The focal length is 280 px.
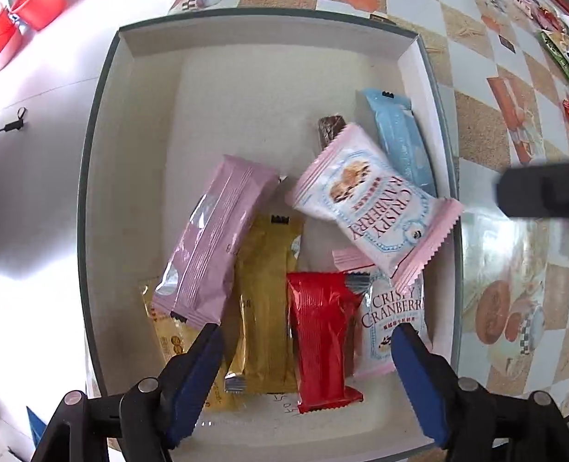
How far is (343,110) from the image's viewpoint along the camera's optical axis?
0.17m

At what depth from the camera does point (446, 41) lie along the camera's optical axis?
0.604 ft

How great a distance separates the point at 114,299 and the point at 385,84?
0.736 ft

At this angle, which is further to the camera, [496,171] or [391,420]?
[496,171]

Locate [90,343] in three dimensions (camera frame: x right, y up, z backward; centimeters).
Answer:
(-10.2, -5.5, -11.4)

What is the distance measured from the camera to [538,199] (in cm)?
5.7

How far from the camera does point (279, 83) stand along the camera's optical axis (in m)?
0.17

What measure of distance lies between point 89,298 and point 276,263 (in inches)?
4.01

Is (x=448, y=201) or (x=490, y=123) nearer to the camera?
(x=448, y=201)

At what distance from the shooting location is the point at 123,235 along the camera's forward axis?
5.82 inches

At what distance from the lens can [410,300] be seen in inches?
5.56

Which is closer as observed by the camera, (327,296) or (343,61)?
(327,296)

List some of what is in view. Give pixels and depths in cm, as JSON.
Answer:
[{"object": "red packet", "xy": [321, 336], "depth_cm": 13.2}, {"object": "yellow packet", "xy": [266, 304], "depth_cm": 13.6}, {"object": "brown bar", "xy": [332, 127], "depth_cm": 15.1}, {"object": "pink packet", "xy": [217, 235], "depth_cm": 13.3}, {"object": "box", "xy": [97, 198], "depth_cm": 13.2}, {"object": "light blue packet", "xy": [400, 138], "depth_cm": 15.3}]

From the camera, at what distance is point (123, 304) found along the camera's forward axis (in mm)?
144

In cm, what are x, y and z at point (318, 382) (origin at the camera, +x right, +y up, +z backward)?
(1.7, -8.1, -13.5)

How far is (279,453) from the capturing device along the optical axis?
14.0 centimetres

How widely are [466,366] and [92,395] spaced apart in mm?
280

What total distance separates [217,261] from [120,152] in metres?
0.10
